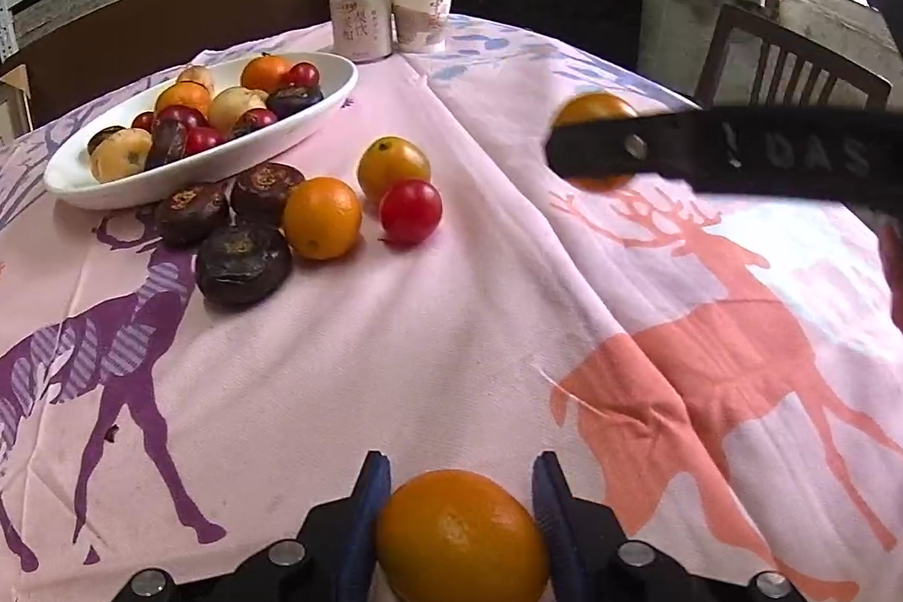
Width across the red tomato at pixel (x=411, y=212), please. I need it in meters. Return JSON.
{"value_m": 0.029}

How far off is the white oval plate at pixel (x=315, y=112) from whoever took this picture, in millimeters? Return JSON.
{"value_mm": 242}

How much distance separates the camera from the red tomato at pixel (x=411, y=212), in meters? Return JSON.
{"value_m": 0.197}

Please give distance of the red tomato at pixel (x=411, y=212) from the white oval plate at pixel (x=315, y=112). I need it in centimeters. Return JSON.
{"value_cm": 11.2}

